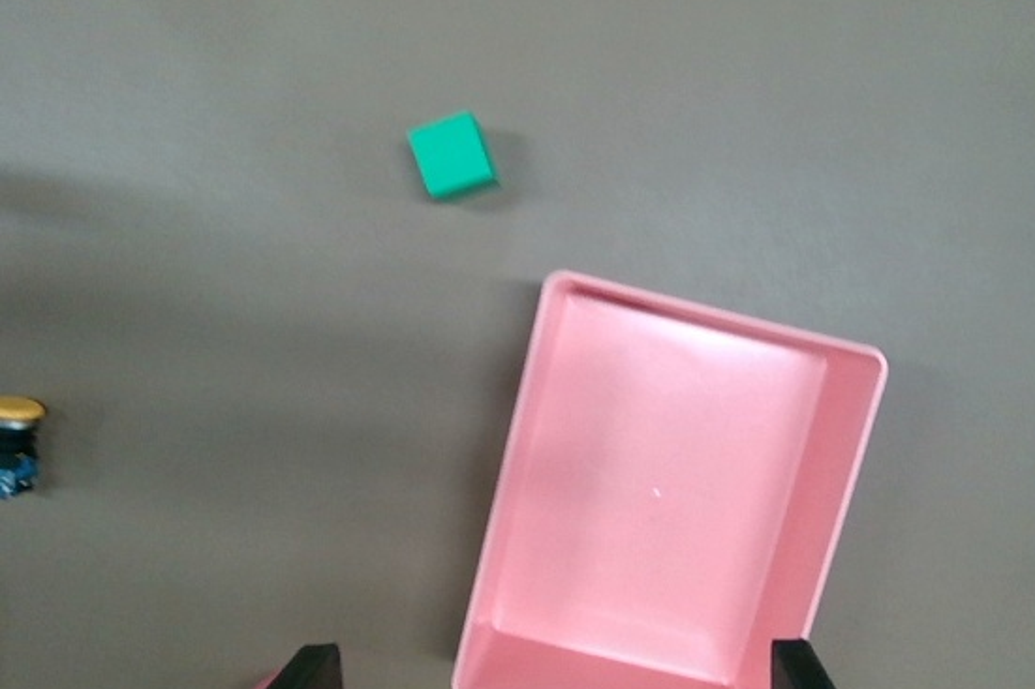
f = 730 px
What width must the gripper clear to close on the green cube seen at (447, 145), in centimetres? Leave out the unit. 5.1
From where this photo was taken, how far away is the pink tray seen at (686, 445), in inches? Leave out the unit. 23.7
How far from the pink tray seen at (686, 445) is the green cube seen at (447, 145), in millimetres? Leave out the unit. 297
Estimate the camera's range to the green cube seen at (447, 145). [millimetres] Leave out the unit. 523
